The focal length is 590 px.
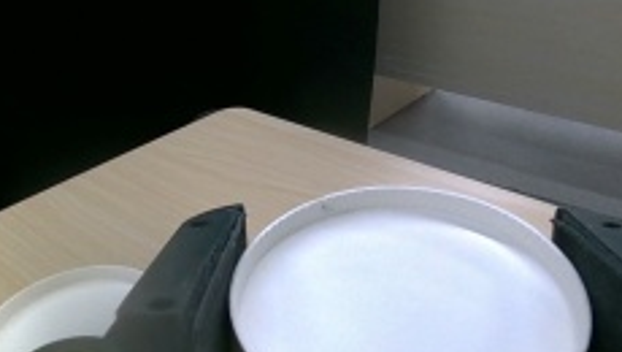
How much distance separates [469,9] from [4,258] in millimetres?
1371

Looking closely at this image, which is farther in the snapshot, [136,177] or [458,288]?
[136,177]

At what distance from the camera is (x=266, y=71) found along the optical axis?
1268 mm

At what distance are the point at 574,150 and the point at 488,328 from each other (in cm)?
169.7

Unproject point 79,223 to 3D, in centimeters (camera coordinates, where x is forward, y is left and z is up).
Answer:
(48.5, 18.6, -3.9)

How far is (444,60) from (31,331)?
1606mm

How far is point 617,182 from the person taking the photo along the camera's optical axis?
4.962 ft

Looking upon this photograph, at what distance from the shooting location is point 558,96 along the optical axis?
1.492 m

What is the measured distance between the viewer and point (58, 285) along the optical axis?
0.615 feet

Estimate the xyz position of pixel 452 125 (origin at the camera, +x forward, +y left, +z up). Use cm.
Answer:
(193.9, -47.3, 16.5)

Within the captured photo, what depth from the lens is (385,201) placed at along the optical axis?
4.17 inches

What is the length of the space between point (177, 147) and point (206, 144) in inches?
1.14

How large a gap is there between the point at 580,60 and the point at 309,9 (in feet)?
2.216

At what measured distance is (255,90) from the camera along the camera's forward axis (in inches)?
49.81

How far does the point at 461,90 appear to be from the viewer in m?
1.670

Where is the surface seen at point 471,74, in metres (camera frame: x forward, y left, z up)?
(1.626, -0.448, 0.281)

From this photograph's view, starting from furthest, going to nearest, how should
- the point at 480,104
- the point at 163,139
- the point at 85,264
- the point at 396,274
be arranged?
the point at 480,104
the point at 163,139
the point at 85,264
the point at 396,274

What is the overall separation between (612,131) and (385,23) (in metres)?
0.703

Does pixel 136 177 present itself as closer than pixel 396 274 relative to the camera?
No

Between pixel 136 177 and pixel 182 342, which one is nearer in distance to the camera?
pixel 182 342

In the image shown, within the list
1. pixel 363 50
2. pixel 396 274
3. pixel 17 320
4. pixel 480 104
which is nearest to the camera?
pixel 396 274

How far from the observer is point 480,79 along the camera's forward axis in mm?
1618

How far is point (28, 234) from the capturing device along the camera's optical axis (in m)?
0.478
